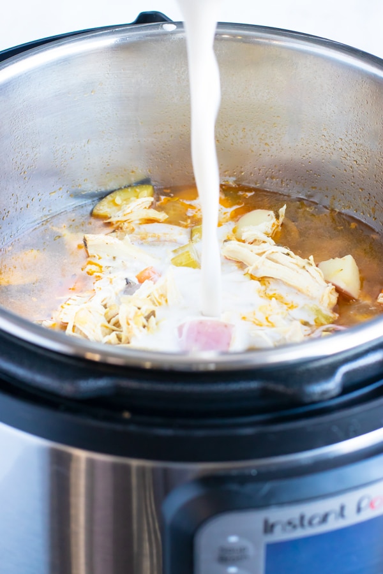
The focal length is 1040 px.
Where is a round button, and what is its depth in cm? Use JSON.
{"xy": [234, 550], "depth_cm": 45.2}
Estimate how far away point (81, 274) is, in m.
0.663
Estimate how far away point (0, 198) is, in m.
0.683
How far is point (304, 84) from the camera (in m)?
0.698
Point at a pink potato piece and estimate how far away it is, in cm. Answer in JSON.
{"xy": [205, 335], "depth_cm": 56.5}
